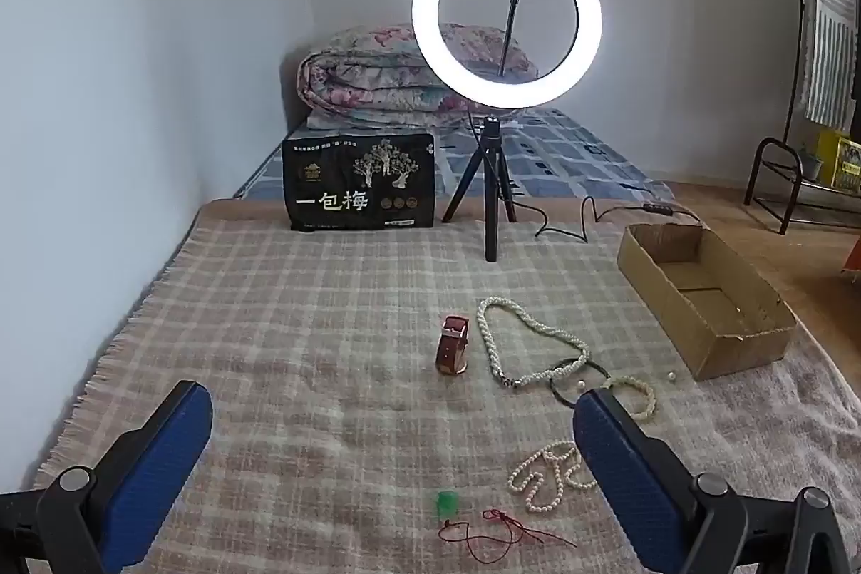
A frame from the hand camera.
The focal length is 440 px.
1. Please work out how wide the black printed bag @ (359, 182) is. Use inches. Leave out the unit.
6.1
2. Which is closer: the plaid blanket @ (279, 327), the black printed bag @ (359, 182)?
plaid blanket
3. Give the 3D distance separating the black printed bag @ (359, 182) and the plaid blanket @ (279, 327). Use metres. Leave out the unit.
0.284
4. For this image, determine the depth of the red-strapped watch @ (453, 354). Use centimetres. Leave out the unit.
40.5
